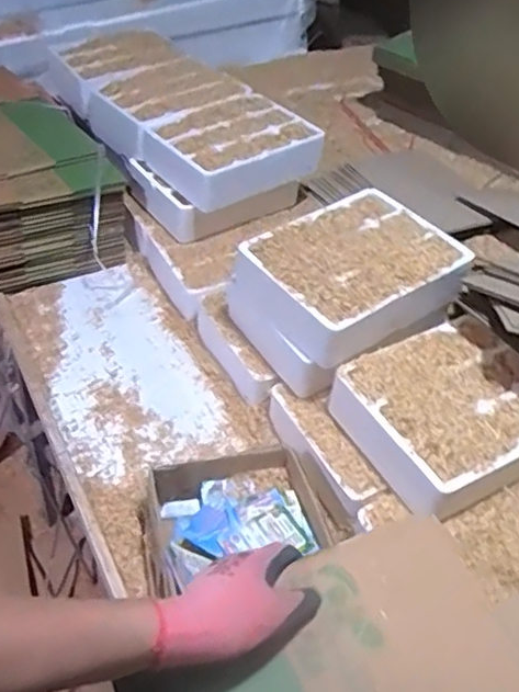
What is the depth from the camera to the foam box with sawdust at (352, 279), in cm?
85.1
